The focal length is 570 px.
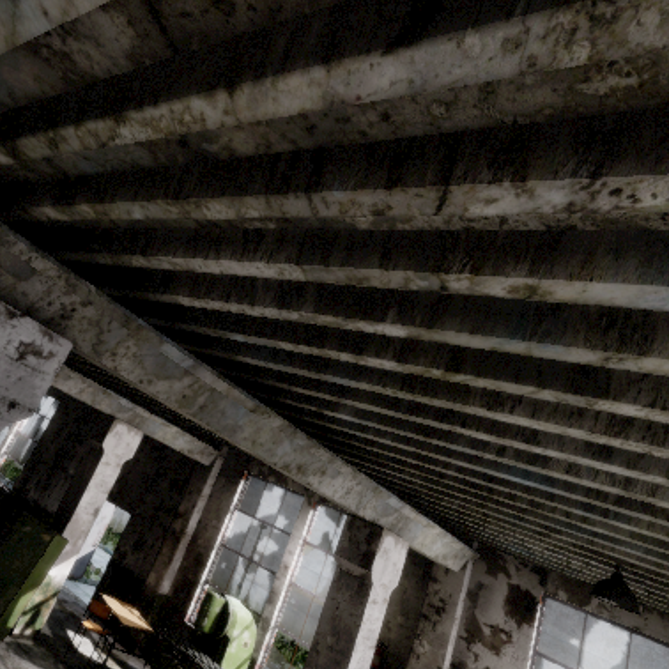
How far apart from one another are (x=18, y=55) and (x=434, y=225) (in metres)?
1.85

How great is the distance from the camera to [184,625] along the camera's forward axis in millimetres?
12373

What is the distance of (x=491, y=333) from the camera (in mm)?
2627

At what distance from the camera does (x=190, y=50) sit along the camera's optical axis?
68.2 inches

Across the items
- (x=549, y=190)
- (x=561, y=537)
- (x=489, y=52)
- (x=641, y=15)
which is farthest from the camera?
(x=561, y=537)

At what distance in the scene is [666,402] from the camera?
8.89ft

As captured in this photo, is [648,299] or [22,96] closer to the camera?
[648,299]

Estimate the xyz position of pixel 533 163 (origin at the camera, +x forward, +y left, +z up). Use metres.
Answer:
(1.59, -0.54, 0.48)

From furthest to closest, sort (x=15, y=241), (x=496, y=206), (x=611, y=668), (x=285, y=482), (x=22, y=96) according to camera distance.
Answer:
(x=611, y=668) → (x=285, y=482) → (x=15, y=241) → (x=22, y=96) → (x=496, y=206)

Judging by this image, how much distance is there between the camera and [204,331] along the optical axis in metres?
4.47

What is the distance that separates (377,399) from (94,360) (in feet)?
7.16

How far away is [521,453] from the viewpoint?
14.7 feet

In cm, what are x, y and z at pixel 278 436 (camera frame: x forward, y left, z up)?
(583, 60, -97)

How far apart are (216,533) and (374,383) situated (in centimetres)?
1023

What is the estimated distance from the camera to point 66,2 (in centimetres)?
146

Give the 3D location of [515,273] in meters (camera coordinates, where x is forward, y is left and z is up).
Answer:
(2.09, -0.62, 0.23)

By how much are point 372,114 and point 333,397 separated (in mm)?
3299

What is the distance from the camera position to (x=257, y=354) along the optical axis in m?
4.66

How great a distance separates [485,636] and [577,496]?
20.4 feet

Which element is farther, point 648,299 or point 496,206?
point 648,299

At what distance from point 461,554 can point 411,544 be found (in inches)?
65.5

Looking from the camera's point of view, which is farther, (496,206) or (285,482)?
(285,482)

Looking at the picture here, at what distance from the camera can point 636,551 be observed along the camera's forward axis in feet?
19.1
